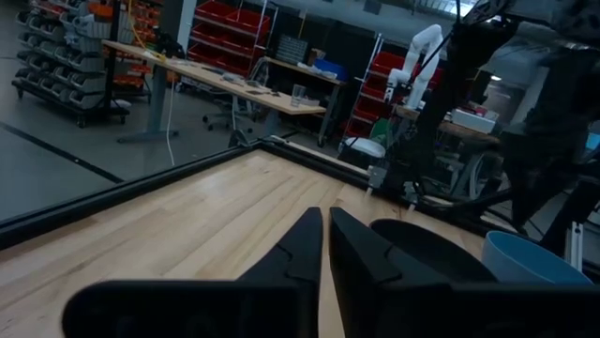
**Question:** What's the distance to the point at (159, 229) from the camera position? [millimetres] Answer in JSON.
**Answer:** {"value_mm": 390}

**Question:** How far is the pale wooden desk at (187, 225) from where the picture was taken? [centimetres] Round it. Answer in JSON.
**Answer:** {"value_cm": 42}

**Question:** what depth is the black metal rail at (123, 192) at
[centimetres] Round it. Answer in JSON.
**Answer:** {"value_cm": 42}

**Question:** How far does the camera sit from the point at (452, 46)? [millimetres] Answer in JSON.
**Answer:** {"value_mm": 583}

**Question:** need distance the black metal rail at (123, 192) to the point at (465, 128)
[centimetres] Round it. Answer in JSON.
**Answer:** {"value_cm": 244}

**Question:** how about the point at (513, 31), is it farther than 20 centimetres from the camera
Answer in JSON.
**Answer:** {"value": true}

